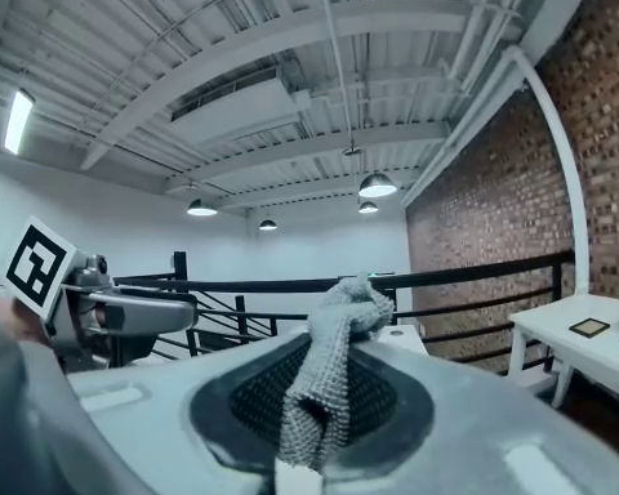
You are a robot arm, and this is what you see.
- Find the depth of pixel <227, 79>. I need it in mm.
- 1584 mm.
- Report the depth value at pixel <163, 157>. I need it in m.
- 2.923 m.
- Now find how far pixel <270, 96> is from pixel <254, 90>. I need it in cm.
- 16.0 cm.
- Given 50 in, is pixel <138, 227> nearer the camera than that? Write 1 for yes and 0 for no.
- 0
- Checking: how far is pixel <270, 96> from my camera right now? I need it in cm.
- 158.7 cm.
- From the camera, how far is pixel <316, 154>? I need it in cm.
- 289.9 cm.
